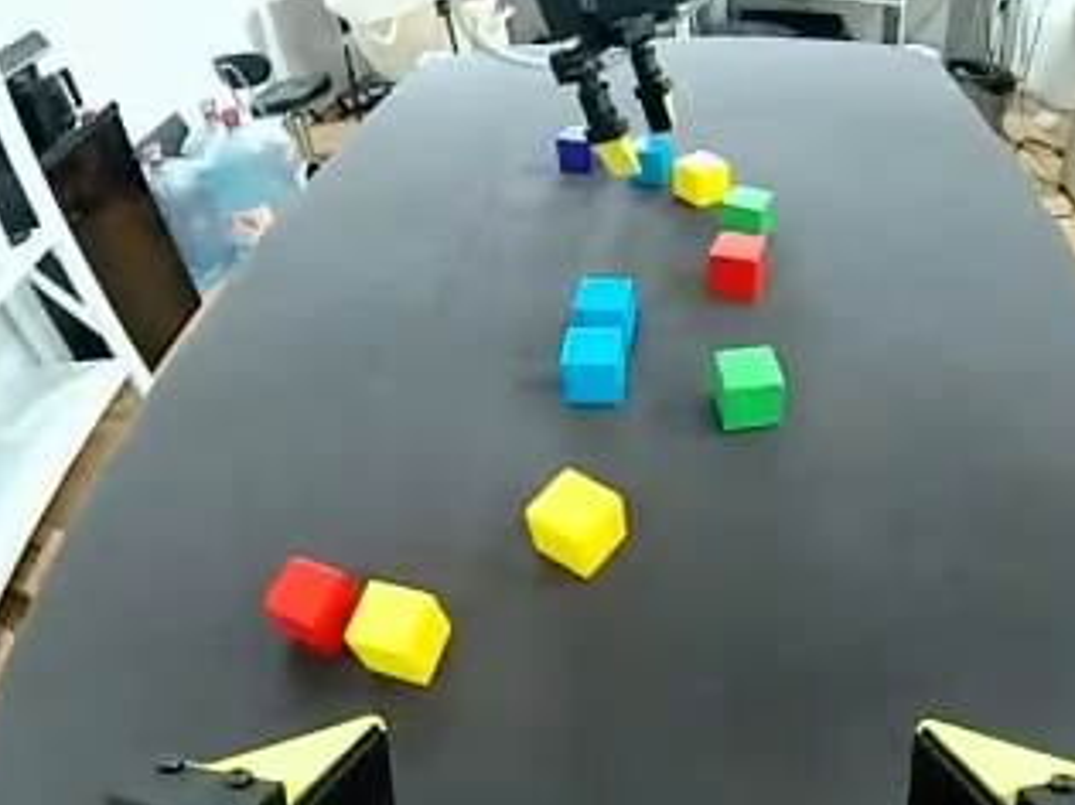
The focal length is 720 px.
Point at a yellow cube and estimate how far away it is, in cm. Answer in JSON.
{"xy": [581, 520], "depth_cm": 30.5}
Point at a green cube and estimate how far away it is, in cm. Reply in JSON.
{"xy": [745, 376], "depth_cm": 35.5}
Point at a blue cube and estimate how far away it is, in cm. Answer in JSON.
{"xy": [595, 359], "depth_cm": 37.0}
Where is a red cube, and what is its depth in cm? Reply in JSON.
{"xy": [315, 598], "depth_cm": 28.5}
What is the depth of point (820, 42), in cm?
81.5
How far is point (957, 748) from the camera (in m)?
0.092
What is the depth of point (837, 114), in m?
0.638
